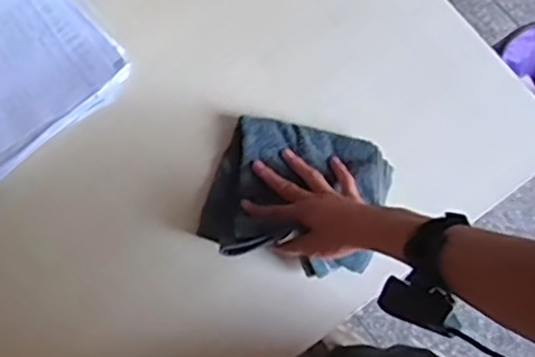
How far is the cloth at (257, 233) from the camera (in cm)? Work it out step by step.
Opposite edges: (201, 211), (372, 254)
True span ≈ 20.0 cm
Span in the image = √((372 − 201)² + (254 − 211)²) = 176 px
Focal length ≈ 670 px
Distance = focal length × true span ÷ span in the image = 670 × 20.0 ÷ 176 = 76.1 cm
